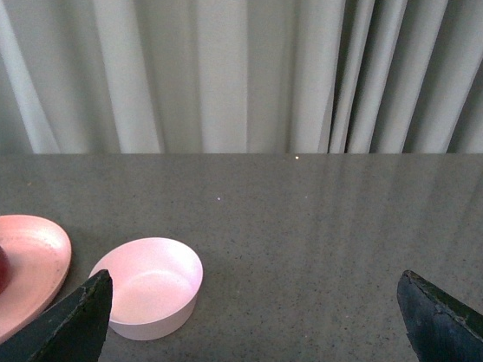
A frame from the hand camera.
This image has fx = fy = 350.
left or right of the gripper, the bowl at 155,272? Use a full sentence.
The lateral correction needed for the bowl at 155,272 is to the left.
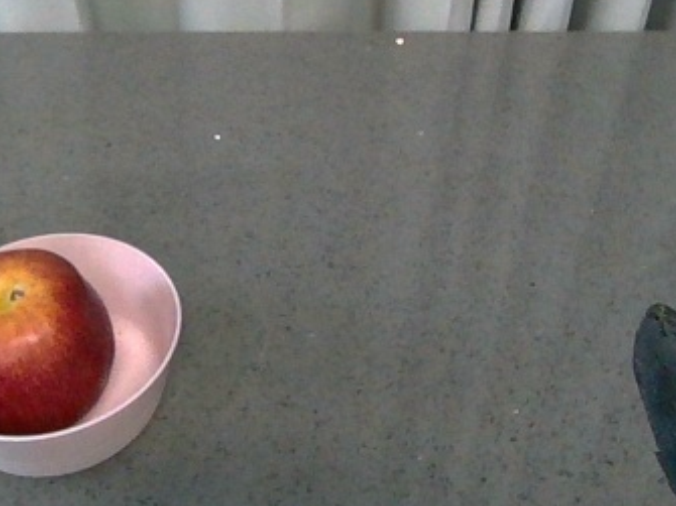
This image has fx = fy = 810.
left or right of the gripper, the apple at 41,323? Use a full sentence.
The lateral correction needed for the apple at 41,323 is to the left.
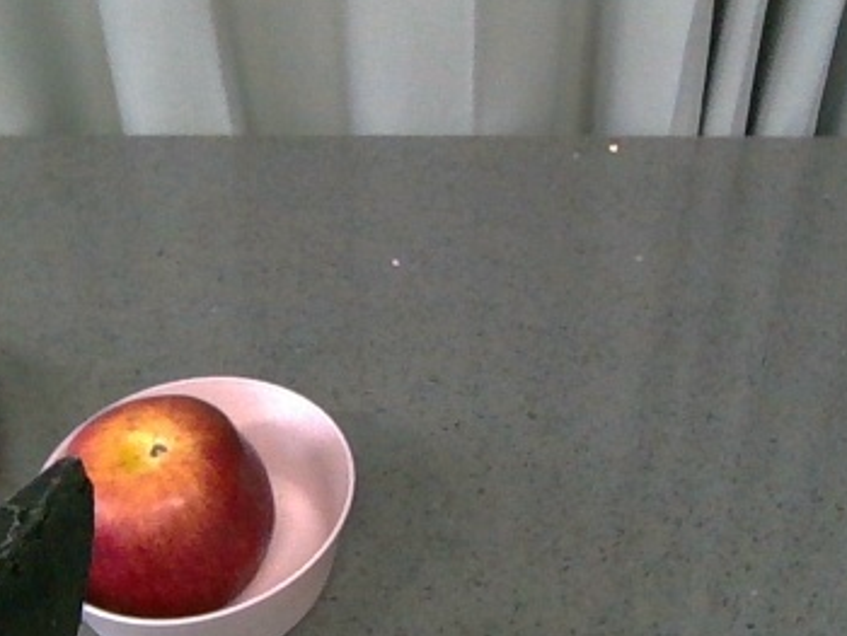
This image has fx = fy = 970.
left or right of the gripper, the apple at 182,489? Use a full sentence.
The lateral correction needed for the apple at 182,489 is to the left.
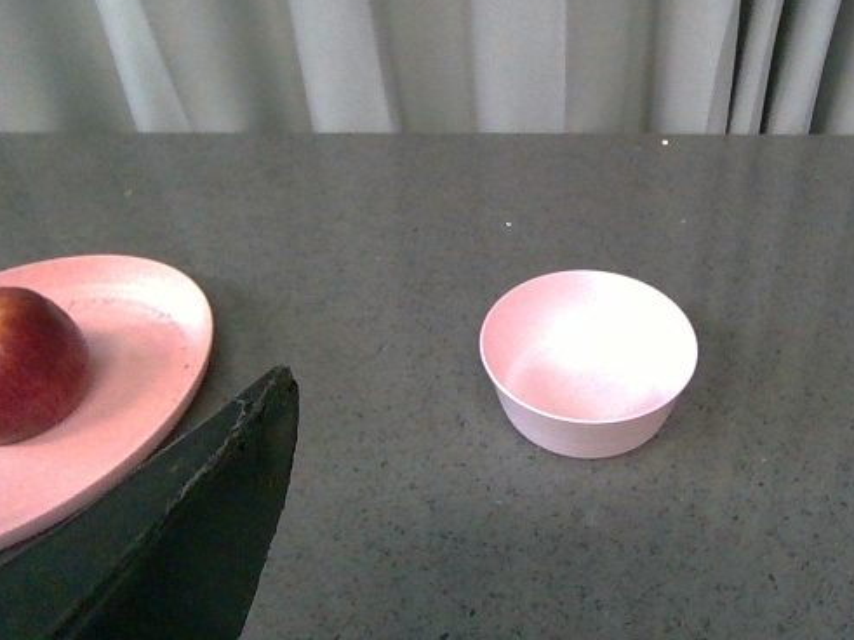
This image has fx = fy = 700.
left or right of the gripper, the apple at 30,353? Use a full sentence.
The lateral correction needed for the apple at 30,353 is to the left.
